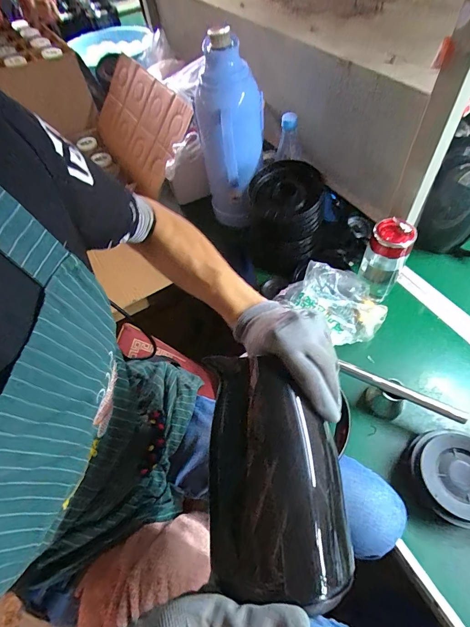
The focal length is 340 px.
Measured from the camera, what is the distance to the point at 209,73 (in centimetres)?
59.8

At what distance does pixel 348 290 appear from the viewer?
623 millimetres

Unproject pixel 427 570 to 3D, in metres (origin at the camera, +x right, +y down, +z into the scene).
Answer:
(0.255, 0.340, 0.446)

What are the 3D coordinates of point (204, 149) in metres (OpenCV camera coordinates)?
(-0.065, -0.349, 0.718)

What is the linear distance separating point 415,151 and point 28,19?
1265 mm

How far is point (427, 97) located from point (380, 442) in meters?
0.554

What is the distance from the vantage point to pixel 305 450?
30.4 centimetres

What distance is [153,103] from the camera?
32.92 inches

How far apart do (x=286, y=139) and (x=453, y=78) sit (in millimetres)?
287

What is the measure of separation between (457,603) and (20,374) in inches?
22.88

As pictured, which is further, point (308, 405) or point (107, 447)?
point (107, 447)

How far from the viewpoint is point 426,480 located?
0.470 meters

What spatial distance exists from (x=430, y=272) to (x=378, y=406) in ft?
1.308

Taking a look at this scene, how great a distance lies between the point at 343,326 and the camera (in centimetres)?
58.6

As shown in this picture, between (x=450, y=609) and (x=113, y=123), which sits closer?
(x=450, y=609)

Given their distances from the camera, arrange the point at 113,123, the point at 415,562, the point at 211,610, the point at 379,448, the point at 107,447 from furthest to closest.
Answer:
1. the point at 113,123
2. the point at 379,448
3. the point at 415,562
4. the point at 107,447
5. the point at 211,610

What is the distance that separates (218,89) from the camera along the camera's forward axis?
61.2 centimetres

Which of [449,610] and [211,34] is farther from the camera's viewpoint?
[211,34]

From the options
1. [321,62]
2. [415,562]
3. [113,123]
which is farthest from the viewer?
[113,123]

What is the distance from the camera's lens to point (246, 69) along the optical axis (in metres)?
0.587

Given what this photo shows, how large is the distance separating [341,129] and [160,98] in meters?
0.441

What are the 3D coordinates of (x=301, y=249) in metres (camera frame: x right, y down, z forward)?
(0.136, -0.133, 0.693)

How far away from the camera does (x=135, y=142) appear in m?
0.906
